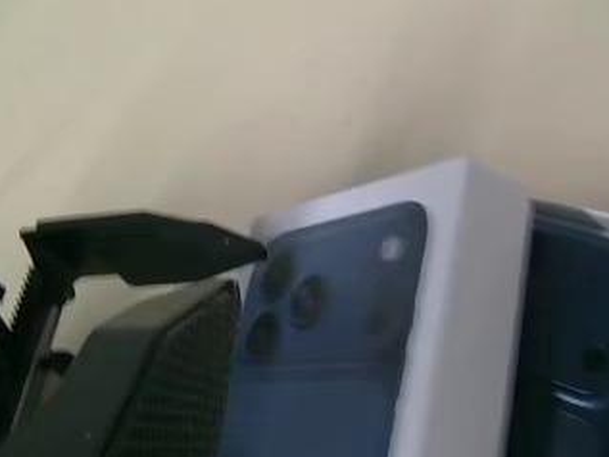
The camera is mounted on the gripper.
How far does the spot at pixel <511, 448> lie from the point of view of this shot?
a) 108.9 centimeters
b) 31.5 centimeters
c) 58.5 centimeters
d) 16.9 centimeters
d)
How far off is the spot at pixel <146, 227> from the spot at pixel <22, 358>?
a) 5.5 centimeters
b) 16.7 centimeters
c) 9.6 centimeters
a)
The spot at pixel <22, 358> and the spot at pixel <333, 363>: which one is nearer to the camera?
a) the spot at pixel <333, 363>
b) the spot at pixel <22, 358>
a)
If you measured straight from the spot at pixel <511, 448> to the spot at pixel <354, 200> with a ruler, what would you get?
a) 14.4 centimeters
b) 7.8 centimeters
b)
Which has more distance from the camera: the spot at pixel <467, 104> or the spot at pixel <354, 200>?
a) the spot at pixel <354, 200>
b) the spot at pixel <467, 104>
b)
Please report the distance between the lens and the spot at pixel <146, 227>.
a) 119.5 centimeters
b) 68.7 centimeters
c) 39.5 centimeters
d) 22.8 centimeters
d)
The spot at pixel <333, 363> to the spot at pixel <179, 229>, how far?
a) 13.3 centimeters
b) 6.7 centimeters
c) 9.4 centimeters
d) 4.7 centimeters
b)
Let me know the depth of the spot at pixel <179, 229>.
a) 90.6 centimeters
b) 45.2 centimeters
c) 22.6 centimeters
c)
